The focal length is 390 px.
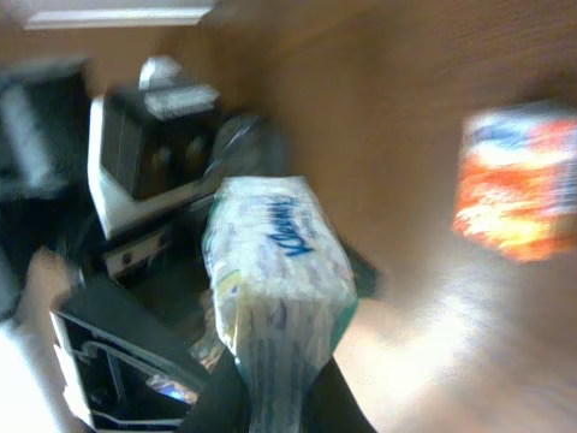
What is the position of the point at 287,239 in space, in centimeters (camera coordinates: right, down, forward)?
(0.0, 0.5, 8.6)

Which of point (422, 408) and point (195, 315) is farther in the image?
point (422, 408)

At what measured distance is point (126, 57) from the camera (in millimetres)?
839

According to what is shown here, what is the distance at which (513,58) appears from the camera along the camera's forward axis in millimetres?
224

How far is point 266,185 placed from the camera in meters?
0.106

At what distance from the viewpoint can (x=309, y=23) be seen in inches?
17.23

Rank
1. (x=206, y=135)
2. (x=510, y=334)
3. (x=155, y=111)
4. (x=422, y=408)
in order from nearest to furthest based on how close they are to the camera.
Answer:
(x=155, y=111) → (x=206, y=135) → (x=510, y=334) → (x=422, y=408)

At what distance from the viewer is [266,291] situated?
0.071 meters

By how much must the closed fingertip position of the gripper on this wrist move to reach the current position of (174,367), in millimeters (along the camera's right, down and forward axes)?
(-33, 14, 28)

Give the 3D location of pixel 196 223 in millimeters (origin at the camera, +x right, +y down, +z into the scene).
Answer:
(-45, 3, 187)

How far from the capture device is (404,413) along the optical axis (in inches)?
15.79

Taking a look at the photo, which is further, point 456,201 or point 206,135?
point 456,201

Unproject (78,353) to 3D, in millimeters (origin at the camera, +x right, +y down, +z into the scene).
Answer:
(-75, 48, 136)

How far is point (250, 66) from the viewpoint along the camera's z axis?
647mm

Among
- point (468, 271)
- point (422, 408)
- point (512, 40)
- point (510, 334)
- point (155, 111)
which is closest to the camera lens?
point (155, 111)

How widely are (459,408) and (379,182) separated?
7.97 inches

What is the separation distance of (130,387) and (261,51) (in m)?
0.542

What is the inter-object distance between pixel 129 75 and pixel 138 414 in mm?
852

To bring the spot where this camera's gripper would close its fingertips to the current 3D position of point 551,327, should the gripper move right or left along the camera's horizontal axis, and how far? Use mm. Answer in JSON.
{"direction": "right", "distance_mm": 158}

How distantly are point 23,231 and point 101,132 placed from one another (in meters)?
0.108

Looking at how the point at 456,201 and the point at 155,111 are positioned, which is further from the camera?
the point at 456,201

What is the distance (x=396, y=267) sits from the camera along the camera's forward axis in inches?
14.53

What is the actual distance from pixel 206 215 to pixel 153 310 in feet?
0.173

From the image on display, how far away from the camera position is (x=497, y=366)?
277 mm

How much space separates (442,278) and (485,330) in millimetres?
48

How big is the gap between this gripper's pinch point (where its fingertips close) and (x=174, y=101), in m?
0.104

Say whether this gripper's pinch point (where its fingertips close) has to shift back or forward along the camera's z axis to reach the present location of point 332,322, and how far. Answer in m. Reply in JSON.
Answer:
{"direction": "back", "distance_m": 0.022}
